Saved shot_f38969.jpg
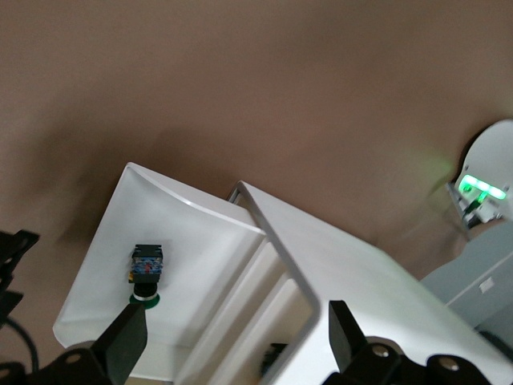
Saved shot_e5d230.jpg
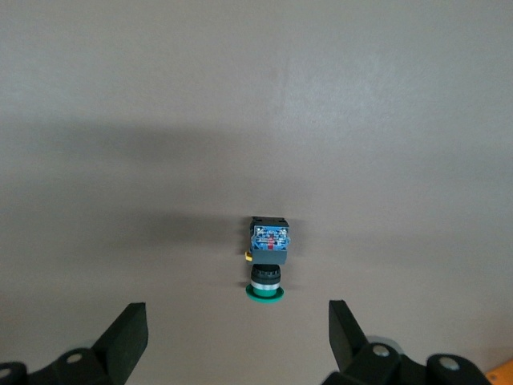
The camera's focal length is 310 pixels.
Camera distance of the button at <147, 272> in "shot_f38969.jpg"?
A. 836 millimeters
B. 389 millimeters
B
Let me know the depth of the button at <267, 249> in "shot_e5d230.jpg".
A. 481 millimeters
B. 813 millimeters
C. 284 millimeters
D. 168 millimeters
C
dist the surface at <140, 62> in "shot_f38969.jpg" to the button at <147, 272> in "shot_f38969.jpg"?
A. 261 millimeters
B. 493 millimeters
A
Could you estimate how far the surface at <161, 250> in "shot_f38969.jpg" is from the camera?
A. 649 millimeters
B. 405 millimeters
B
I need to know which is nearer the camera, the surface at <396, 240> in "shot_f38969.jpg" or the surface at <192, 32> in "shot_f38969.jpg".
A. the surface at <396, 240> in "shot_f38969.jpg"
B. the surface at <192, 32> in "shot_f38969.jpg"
B
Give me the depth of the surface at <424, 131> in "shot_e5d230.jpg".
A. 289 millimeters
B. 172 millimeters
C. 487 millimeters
A
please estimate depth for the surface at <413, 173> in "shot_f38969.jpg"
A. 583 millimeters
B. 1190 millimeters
A
